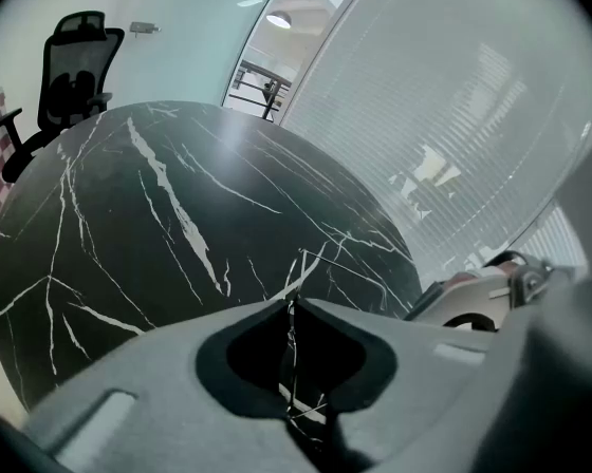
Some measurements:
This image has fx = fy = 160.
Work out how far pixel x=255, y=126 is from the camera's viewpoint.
41cm
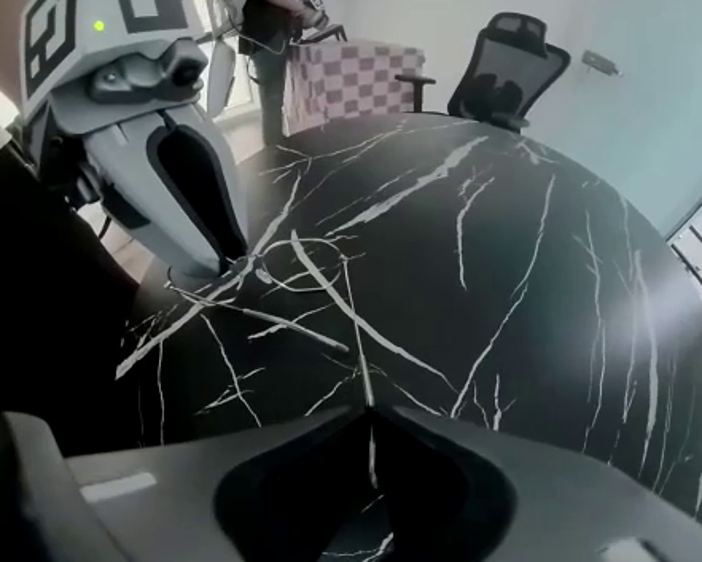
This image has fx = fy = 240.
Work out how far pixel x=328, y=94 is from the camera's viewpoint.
100cm
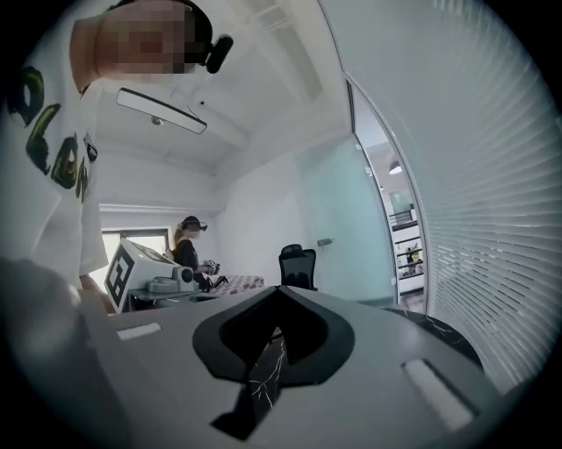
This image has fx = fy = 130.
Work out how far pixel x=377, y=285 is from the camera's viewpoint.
138cm
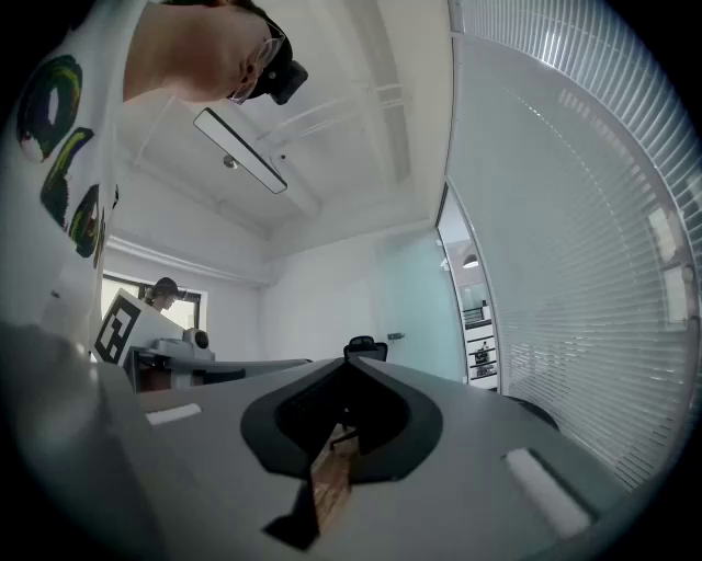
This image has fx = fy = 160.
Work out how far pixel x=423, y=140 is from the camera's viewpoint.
140cm
